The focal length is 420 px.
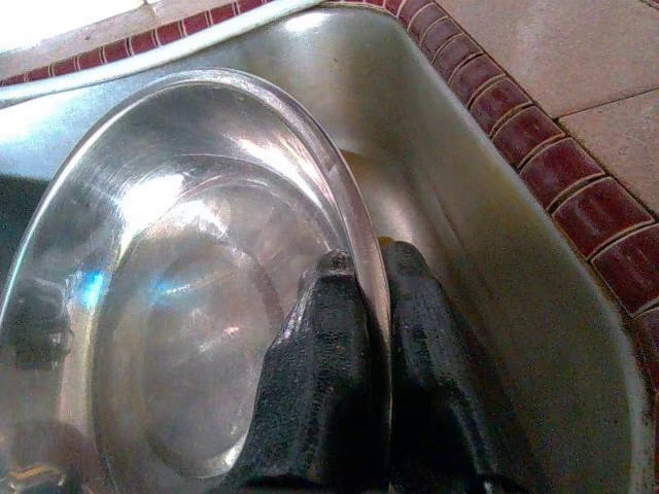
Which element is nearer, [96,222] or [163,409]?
[163,409]

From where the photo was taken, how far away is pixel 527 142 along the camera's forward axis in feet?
0.468

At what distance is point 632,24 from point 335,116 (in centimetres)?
17.1

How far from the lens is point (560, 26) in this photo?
0.593 feet

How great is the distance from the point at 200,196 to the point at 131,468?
0.326 feet

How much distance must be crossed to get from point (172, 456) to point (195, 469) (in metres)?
0.010

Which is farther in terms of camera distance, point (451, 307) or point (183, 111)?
point (183, 111)

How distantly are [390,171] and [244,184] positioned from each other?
0.149 m

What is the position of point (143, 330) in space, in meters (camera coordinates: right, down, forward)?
(-0.069, 0.033, 0.156)

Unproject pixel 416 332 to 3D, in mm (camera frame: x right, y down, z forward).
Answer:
(14, 14, 64)

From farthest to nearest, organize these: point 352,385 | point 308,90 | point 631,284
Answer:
point 308,90 → point 631,284 → point 352,385

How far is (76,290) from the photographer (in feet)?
0.542

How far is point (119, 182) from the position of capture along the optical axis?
0.530 feet

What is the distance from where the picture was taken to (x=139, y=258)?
16.5cm

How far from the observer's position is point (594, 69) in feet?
0.513

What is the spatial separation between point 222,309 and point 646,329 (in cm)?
11.9

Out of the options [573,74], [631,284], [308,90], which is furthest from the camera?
[308,90]

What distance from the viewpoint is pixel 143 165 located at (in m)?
0.156

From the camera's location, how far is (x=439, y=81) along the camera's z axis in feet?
0.591

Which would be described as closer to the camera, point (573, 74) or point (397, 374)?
point (397, 374)

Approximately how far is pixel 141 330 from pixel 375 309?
0.389ft

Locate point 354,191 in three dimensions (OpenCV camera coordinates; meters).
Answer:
(0.005, -0.010, 0.079)

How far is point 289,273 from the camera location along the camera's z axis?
0.415 ft
